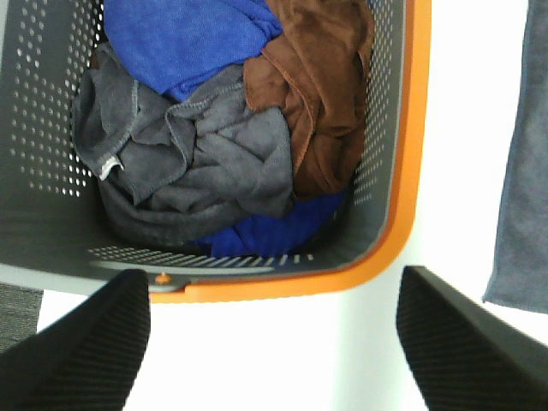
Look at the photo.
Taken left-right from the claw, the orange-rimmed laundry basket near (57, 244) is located 14.6 centimeters to the left.
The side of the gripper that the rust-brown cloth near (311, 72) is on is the right.
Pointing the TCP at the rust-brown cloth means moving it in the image up.
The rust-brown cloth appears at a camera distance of 33.7 centimeters.
